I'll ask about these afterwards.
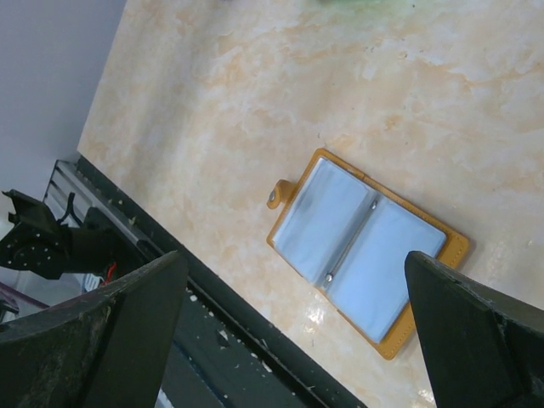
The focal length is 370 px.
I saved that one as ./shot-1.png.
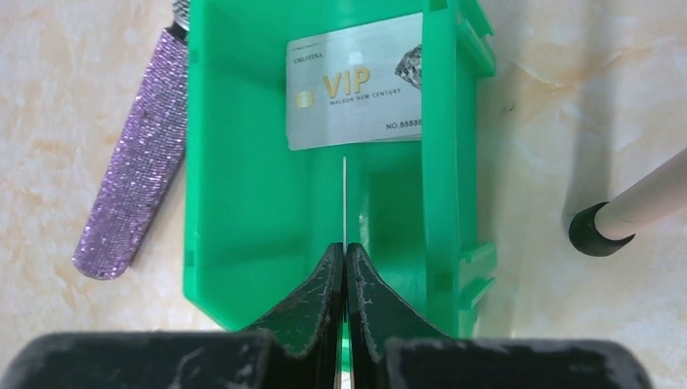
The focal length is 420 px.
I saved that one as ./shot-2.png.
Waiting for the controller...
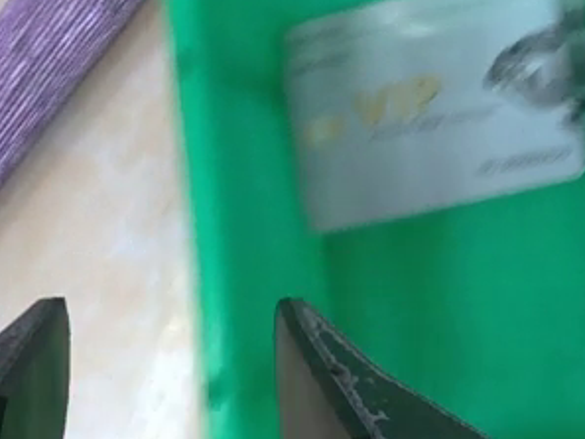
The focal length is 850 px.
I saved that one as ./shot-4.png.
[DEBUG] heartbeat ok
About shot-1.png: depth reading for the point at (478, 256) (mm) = 236
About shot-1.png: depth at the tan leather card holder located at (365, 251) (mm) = 279
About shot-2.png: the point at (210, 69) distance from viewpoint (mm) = 187
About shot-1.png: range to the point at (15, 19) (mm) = 634
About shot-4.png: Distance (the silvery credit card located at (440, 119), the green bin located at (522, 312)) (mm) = 65
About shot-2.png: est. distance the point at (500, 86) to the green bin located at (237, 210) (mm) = 138
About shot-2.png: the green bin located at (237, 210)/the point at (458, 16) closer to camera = point at (458, 16)
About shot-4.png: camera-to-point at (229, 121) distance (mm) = 242
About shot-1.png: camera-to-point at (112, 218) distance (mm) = 571
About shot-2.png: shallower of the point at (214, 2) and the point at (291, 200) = point at (214, 2)
